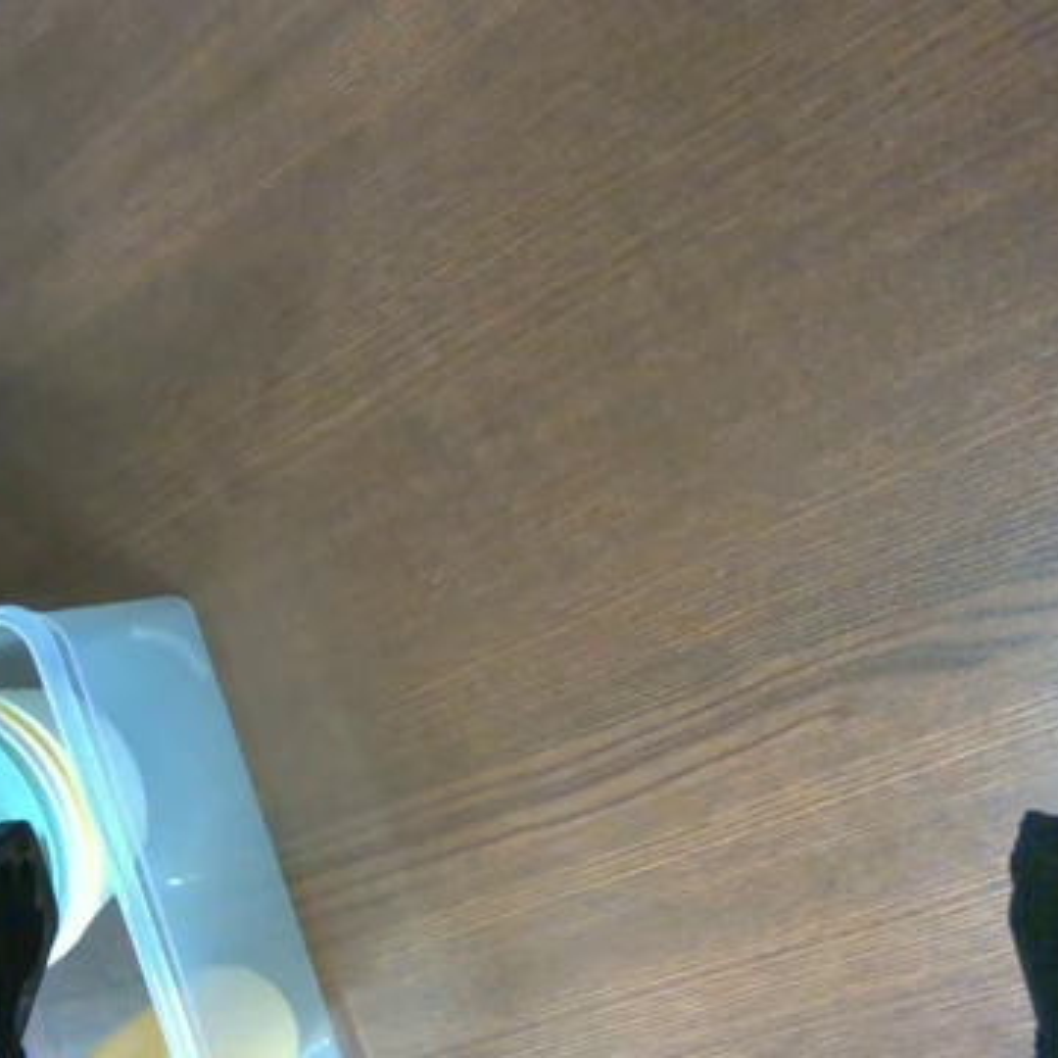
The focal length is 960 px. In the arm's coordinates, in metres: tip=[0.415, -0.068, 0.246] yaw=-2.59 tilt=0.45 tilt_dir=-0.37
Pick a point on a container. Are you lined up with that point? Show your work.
Container: pixel (195, 927)
Where the gripper would land: (715, 575)
Offset right in the image ≈ -0.171 m
Offset up in the image ≈ -0.124 m
Image right, in the arm's axes = (cos(yaw), sin(yaw)) = (cos(-2.59), sin(-2.59)) = (-0.852, -0.524)
Image up, in the arm's axes = (-sin(yaw), cos(yaw)) = (0.524, -0.852)
Move = offset right × image right + offset up × image up = -0.171 × (-0.852, -0.524) + (-0.124) × (0.524, -0.852) = (0.081, 0.195) m
Goal = tip + move = (0.415, -0.068) + (0.081, 0.195) = (0.496, 0.127) m
Length of the move = √(0.081² + 0.195²) = 0.211 m
Lined up (within 0.02 m)? 0.211 ≥ 0.02, so no
